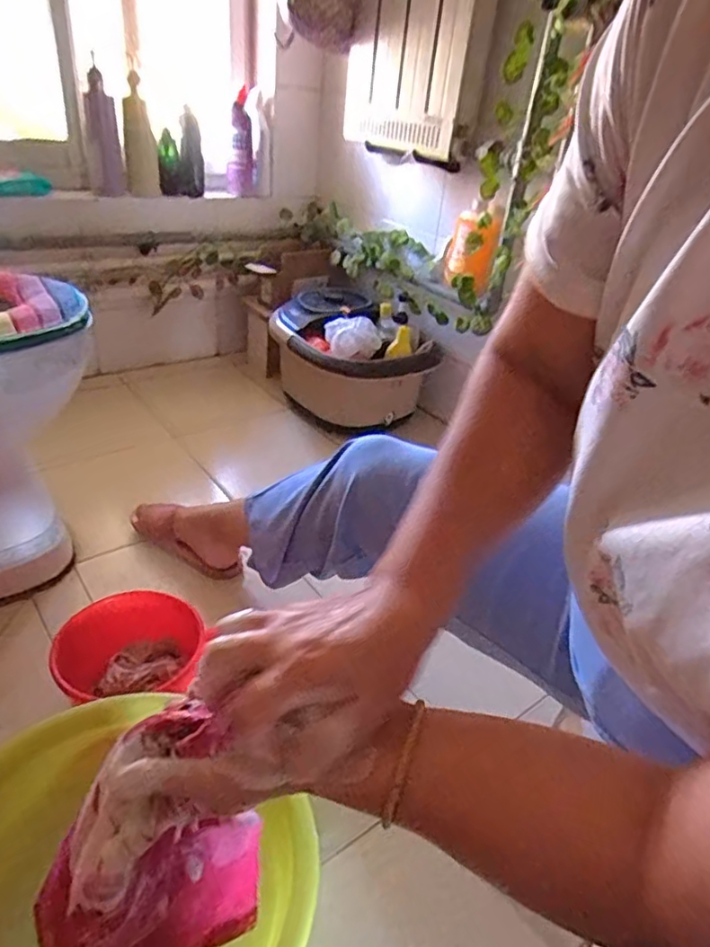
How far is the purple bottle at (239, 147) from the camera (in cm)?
143.6
